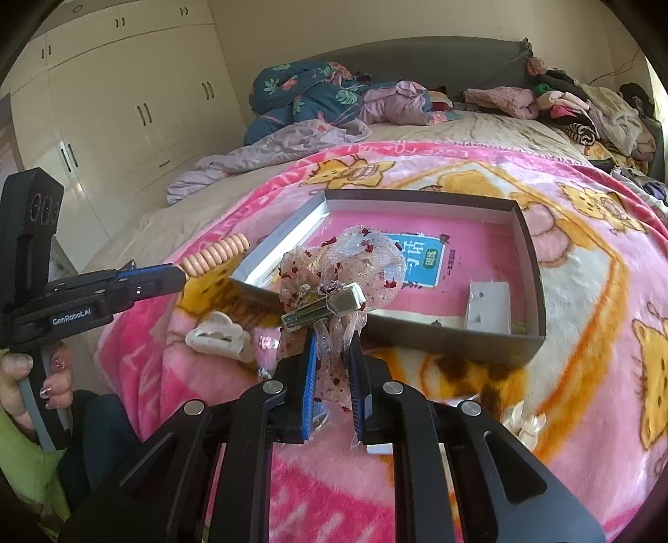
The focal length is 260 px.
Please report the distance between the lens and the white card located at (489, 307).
191 mm
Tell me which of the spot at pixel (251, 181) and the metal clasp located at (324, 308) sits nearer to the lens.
the metal clasp located at (324, 308)
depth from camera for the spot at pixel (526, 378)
147 mm
